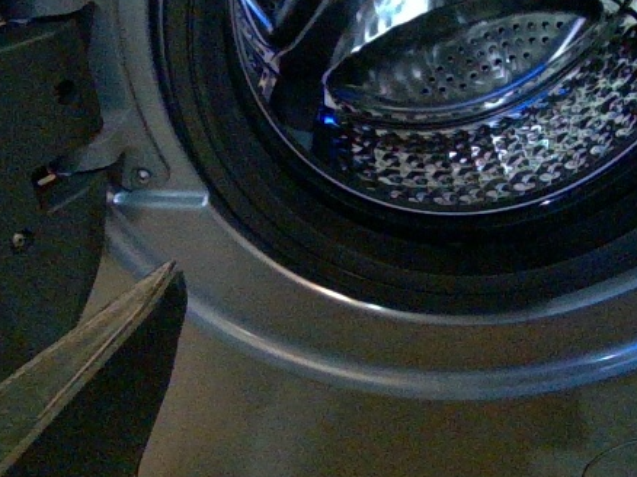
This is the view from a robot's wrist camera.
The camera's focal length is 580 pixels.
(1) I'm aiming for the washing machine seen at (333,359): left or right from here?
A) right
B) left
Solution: B
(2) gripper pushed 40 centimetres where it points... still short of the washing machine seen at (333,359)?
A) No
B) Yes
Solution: A
